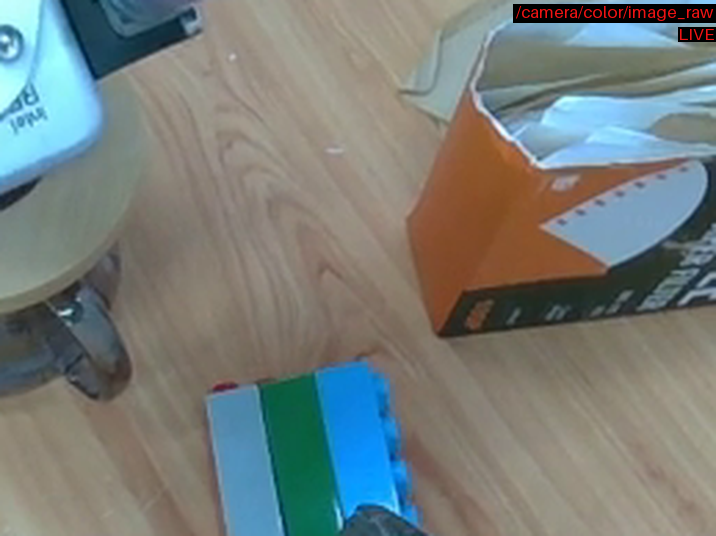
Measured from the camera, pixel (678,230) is four hundred forty-five millimetres away.
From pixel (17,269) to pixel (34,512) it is one hundred nineteen millimetres.
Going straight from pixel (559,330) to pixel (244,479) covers one hundred sixty-one millimetres.
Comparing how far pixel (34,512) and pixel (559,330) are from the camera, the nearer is pixel (34,512).
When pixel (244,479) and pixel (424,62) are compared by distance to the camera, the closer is pixel (244,479).
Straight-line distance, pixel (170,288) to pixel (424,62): one hundred fifty-seven millimetres.
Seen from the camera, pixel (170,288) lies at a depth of four hundred eighty-seven millimetres.
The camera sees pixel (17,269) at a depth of three hundred sixty-four millimetres.
